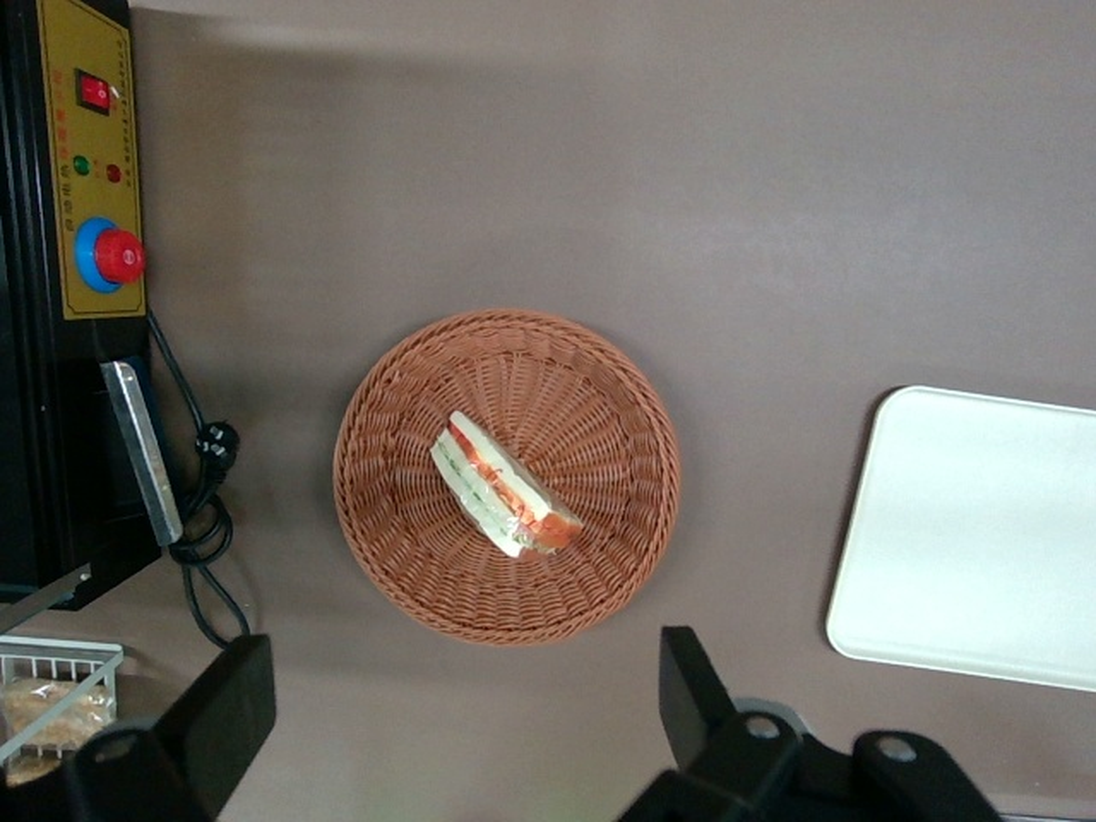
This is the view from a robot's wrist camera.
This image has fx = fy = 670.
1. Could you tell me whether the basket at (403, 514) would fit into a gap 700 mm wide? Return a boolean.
True
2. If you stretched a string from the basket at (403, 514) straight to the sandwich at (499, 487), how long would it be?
Approximately 136 mm
